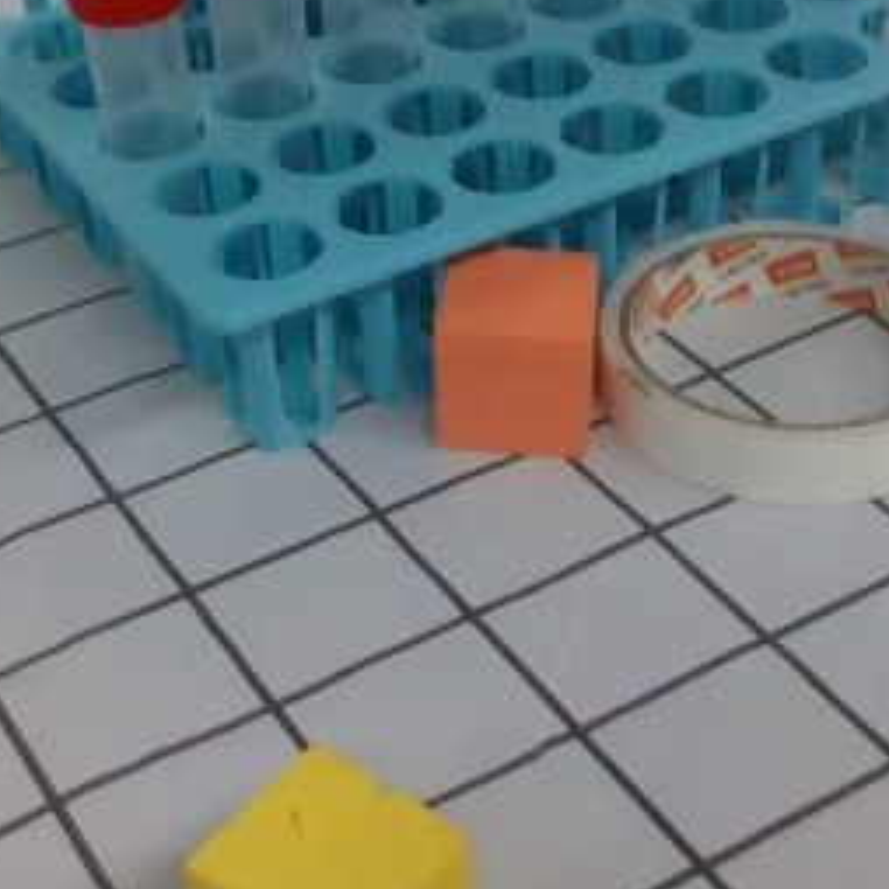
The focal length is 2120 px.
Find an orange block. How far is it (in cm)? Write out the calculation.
Position in the image: (512, 344)
Opposite edges: (508, 450), (519, 251)
Span in pixels = sqrt((519 - 508)^2 + (450 - 251)^2) = 199 px
True span ≈ 4.7 cm
Depth = focal length * true span / span in pixels = 2120 * 4.7 / 199 = 50.1 cm
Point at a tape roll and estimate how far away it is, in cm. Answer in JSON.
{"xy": [708, 446], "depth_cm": 48.9}
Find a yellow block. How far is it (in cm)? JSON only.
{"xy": [334, 887], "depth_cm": 35.0}
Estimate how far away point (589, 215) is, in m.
0.528
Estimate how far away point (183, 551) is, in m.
0.480
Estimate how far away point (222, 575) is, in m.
0.473
